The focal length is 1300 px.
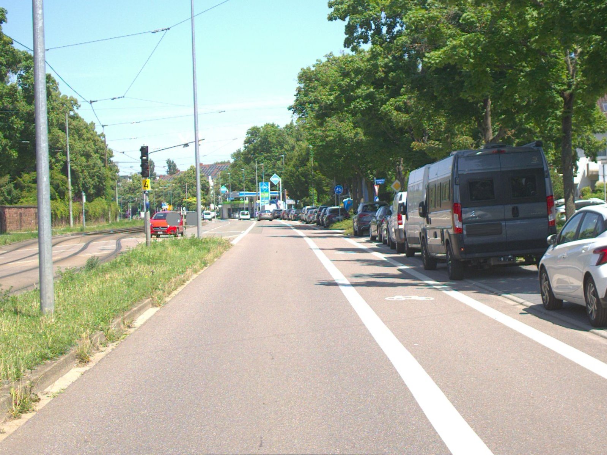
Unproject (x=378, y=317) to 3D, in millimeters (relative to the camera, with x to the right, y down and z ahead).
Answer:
(1025, 1237, 17927)

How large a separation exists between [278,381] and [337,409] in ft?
5.40

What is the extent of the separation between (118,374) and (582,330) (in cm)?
668

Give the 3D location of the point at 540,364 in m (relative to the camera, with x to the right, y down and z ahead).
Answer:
(2.30, 1.32, 12.66)

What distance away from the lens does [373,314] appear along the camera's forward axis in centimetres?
1850

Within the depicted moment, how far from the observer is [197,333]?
15.8 metres

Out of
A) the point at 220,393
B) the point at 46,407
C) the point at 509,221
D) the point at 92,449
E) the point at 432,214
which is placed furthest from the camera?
the point at 432,214

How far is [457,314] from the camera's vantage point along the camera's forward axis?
60.6 ft

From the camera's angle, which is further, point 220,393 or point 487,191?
point 487,191

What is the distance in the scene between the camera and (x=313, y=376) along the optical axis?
1185cm

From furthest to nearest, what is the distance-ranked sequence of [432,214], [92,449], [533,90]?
[533,90]
[432,214]
[92,449]

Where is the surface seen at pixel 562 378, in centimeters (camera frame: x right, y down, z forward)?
(232, 134, 1165)

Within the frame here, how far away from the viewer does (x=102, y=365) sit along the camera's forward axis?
505 inches

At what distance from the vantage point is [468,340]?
14.9 metres

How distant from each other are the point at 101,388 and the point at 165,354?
251 centimetres

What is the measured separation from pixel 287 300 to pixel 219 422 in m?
11.8

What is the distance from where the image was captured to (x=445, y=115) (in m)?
41.3

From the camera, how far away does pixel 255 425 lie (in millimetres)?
9258

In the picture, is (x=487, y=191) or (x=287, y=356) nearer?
(x=287, y=356)

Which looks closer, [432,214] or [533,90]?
[432,214]

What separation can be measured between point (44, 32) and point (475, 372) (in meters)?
7.12

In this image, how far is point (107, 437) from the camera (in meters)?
8.76

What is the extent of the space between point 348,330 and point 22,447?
826cm
